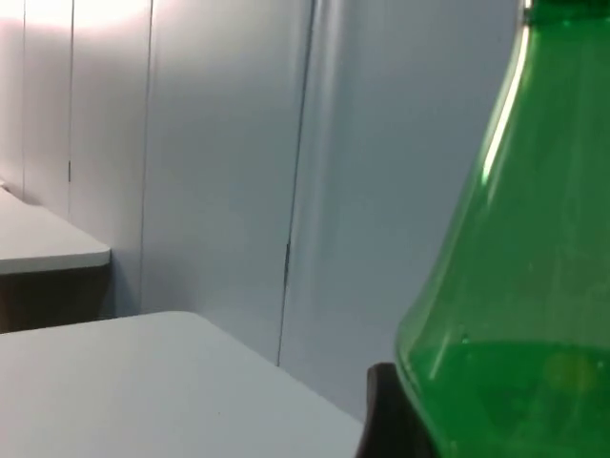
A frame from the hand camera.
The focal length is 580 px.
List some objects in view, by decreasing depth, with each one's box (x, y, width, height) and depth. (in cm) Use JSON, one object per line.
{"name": "grey metal cabinet", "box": [23, 0, 49, 219], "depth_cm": 124.0}
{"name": "grey metal cabinet", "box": [70, 0, 82, 316], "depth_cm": 95.9}
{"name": "grey metal cabinet", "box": [142, 0, 170, 362], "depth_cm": 70.1}
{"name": "grey metal cabinet", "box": [280, 0, 236, 418], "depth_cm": 49.6}

